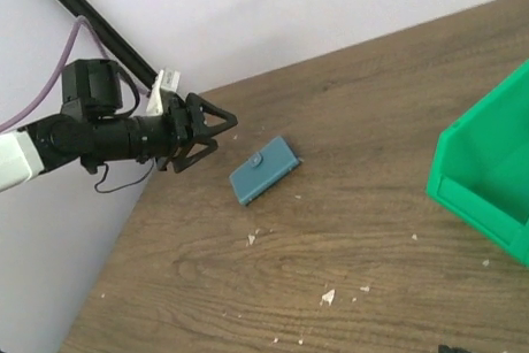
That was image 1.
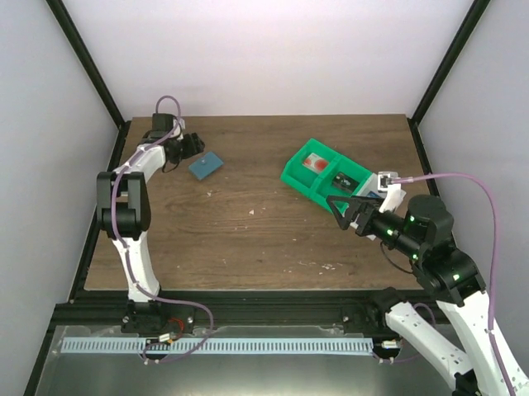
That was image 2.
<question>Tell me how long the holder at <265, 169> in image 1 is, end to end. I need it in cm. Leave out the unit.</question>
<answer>10.6</answer>
